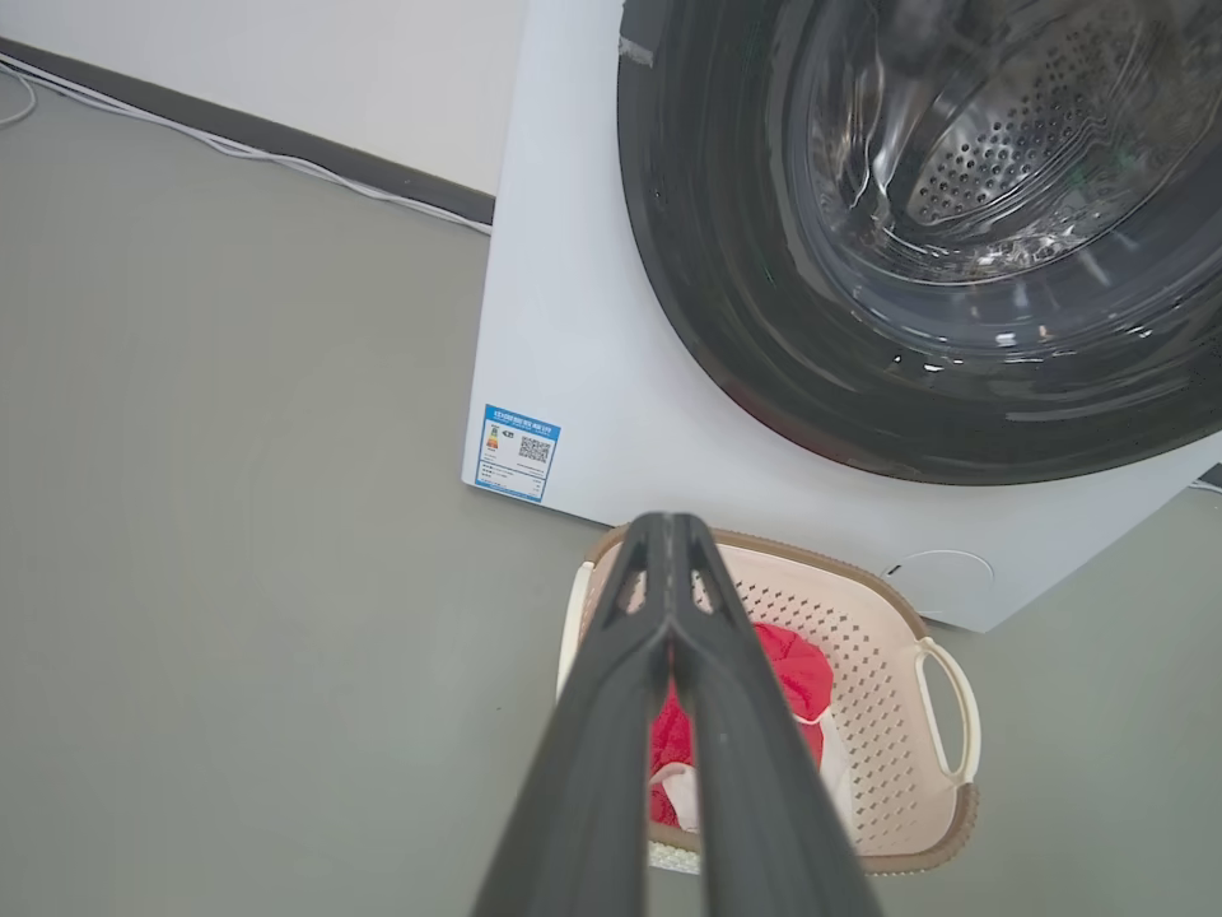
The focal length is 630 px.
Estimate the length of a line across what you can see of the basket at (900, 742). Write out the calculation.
Actual span ≈ 24.1 cm
Endpoints: (815, 555), (952, 856)
Span in the image = √((952 − 815)² + (856 − 555)²) = 331 px
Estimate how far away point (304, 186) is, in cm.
95.8
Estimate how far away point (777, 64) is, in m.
0.358
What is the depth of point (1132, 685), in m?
0.799
